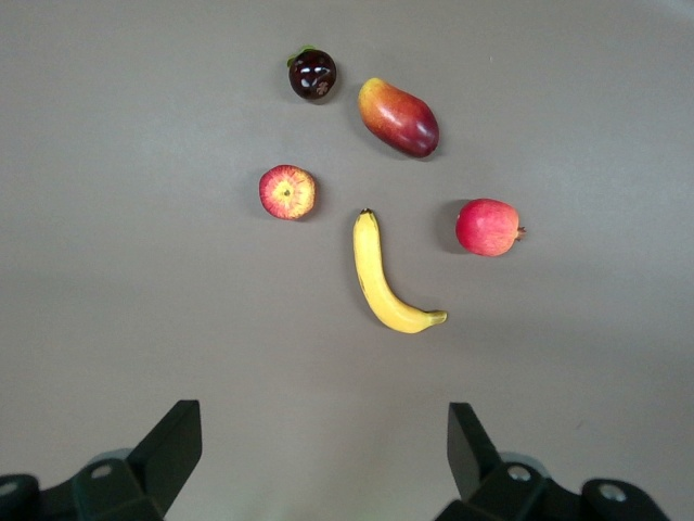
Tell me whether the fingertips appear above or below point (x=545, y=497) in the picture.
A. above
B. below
A.
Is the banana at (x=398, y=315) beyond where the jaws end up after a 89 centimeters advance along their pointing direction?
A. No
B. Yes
A.
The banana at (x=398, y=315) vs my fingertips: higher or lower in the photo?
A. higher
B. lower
A.
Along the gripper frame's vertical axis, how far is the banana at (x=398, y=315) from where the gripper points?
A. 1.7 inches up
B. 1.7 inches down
B.
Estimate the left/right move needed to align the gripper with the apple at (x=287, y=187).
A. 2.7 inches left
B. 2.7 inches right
A.
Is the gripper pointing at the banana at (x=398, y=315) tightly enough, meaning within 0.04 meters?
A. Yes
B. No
B.
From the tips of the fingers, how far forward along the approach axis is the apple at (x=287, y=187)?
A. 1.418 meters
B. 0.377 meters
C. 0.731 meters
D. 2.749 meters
B.
